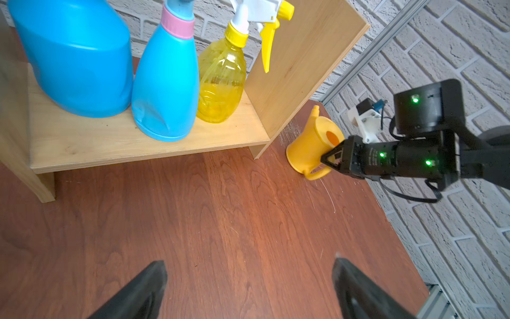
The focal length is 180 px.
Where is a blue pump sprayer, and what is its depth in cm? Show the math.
Position in the image: (165, 85)
Opposite edges: (138, 67), (198, 72)
Span in the image = sqrt((198 - 138)^2 + (72 - 67)^2) = 60 px
Real span: about 6.5 cm
Depth = focal length * real span / span in the image = 180 * 6.5 / 60 = 19.5 cm
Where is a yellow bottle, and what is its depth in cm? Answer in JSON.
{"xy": [222, 62], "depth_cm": 25.7}
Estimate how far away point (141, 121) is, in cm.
24.7
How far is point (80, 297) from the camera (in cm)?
21.0
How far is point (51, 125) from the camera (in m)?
0.209
